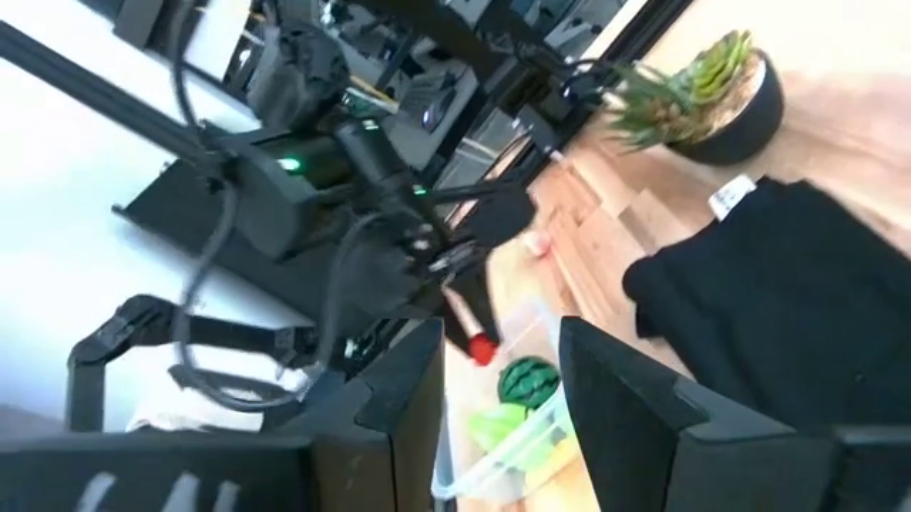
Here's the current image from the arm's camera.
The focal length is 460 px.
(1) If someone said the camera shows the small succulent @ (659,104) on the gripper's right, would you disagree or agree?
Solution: agree
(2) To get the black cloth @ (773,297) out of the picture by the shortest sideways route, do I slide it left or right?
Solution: right
